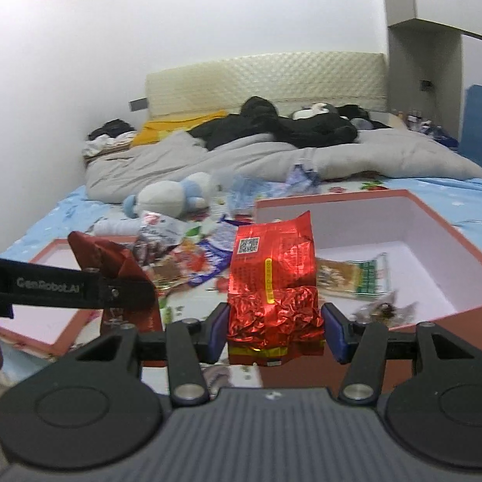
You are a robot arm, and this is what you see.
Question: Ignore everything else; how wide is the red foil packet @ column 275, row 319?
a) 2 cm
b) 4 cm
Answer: b)

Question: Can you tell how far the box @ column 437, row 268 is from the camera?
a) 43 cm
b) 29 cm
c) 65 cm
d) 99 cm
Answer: a)

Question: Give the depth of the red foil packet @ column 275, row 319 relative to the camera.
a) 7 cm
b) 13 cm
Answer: b)

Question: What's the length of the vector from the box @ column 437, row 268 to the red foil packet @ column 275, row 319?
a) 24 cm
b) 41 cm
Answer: b)

